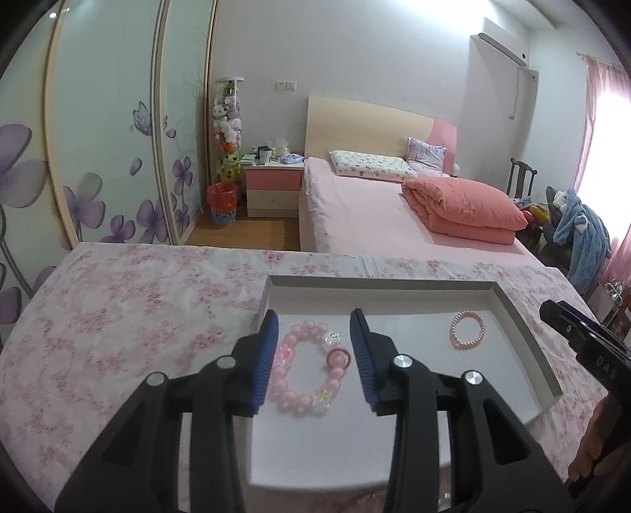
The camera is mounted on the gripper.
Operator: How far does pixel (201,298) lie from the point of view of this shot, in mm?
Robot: Looks like 265 mm.
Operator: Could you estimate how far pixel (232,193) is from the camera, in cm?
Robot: Roughly 174.8 cm.
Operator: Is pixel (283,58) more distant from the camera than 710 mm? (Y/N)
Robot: Y
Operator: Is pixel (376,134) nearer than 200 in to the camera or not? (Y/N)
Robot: Y
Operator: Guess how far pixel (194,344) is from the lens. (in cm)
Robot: About 21.2 cm from the camera.
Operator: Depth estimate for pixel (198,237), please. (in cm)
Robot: Close to 169.3 cm.
